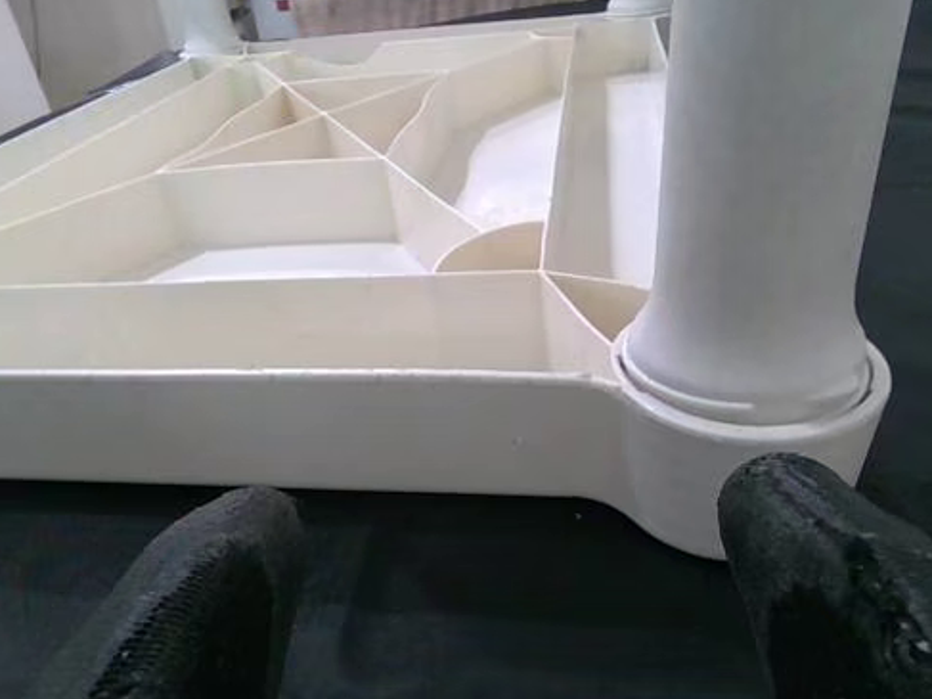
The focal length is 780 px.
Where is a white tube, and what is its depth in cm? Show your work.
Pixel: (745, 336)
Edge pixels: (663, 175), (869, 199)
Size in pixels = √((869 - 663)² + (199 - 175)²) = 207 px
Physical size ≈ 3.6 cm
Depth = focal length · physical size / size in pixels = 780 · 3.6 / 207 = 13.6 cm
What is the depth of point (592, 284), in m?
0.201
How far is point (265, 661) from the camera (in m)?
0.085
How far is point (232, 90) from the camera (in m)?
0.541
